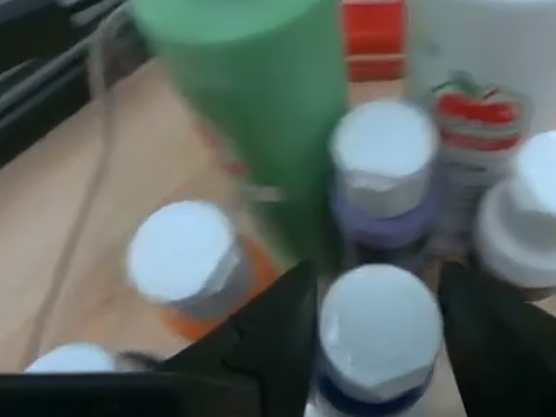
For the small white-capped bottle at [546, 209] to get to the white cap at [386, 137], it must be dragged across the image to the left.
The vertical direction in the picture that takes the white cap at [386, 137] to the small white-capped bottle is down.
